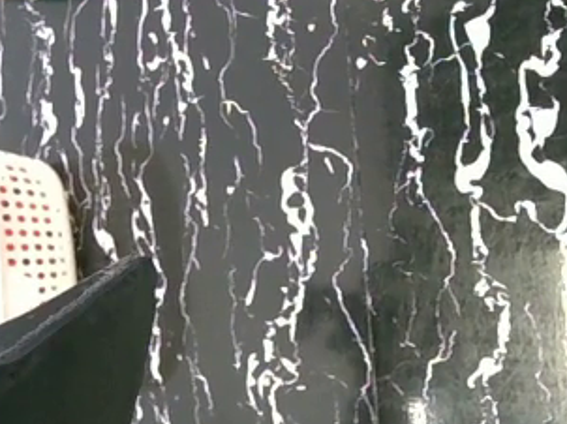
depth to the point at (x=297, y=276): 18.5in
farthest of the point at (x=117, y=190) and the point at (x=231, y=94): the point at (x=117, y=190)
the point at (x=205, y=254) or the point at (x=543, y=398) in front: the point at (x=543, y=398)
